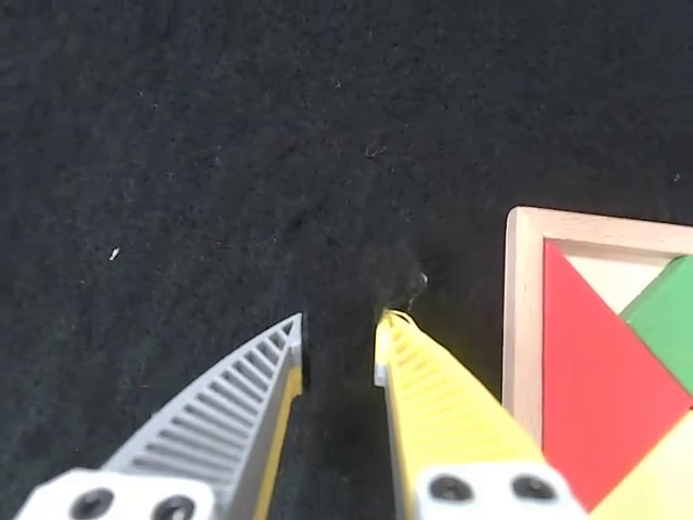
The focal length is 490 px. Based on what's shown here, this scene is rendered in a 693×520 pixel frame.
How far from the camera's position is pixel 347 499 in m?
0.145

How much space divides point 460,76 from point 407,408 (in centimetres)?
12.7

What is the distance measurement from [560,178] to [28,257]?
17.6cm

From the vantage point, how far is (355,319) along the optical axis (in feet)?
0.513

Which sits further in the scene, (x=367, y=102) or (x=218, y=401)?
(x=367, y=102)

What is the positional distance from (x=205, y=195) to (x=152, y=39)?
60mm

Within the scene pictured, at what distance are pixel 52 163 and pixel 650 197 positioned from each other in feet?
0.664

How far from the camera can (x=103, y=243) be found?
15.6 cm

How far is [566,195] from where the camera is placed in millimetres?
171

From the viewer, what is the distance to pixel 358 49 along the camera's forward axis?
0.177 metres

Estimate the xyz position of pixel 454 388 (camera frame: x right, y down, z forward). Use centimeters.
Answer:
(2.6, 2.9, 10.5)

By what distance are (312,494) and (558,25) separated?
18.5 centimetres

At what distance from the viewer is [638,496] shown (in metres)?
0.149

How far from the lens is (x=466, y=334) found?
15.8cm

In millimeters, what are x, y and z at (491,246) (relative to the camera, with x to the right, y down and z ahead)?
(52, -2, 165)

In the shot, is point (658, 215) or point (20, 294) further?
point (658, 215)

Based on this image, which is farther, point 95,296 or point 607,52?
point 607,52

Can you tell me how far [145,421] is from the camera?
14.6 cm

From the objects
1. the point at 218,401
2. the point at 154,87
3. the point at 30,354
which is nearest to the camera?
the point at 218,401

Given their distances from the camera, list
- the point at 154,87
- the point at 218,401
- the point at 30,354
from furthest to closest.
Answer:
the point at 154,87, the point at 30,354, the point at 218,401

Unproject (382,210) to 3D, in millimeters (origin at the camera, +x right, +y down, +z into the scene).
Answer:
(16, -14, 165)

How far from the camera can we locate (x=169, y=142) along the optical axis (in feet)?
0.539

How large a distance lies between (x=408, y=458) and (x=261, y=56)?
0.465 ft
